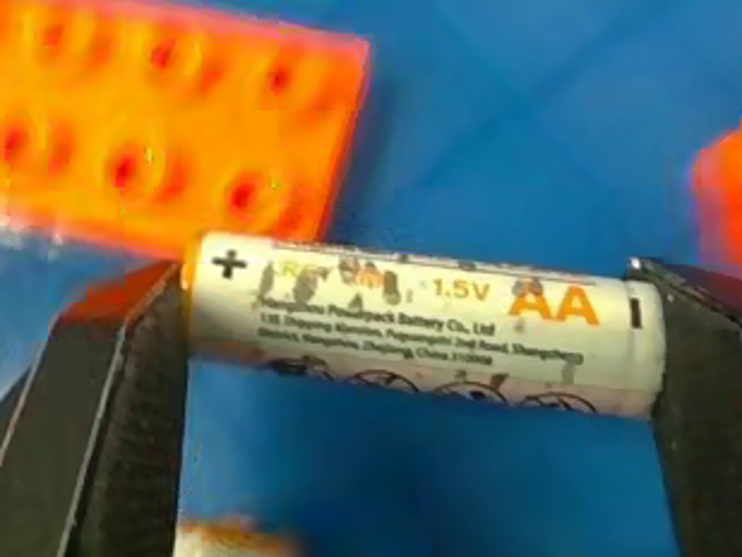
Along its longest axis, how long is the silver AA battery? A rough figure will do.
That's around 0.05m.
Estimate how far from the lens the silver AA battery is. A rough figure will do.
Close to 0.10m.
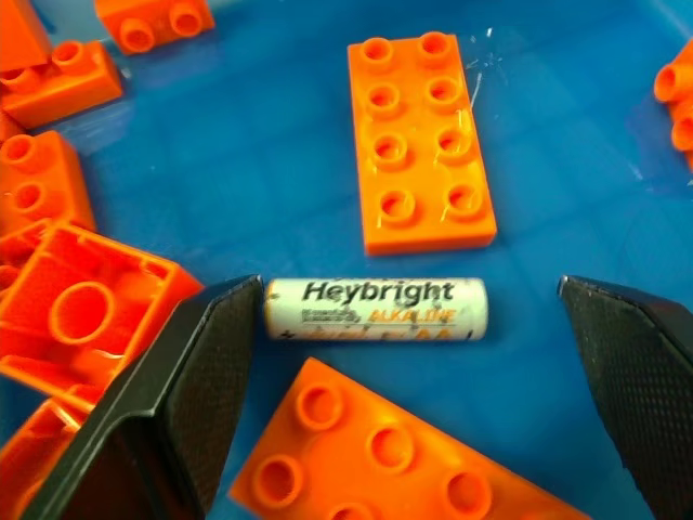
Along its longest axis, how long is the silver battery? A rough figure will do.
That's around 0.05m.
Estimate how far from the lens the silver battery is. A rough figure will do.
Close to 0.09m.
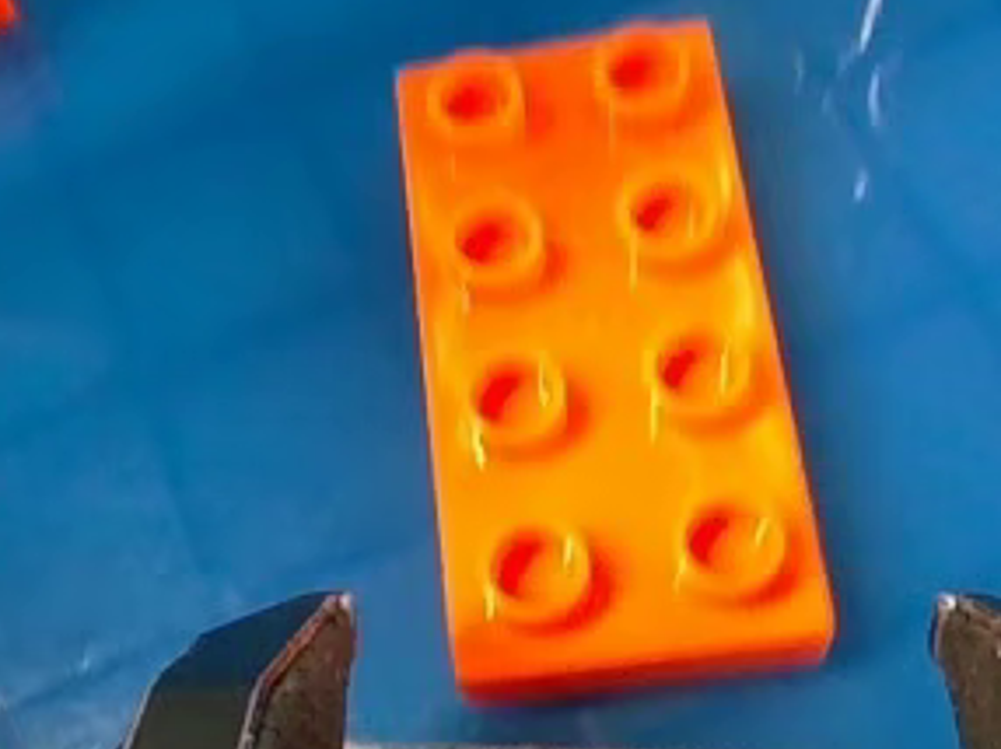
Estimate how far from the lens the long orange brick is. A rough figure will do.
Close to 0.13m.
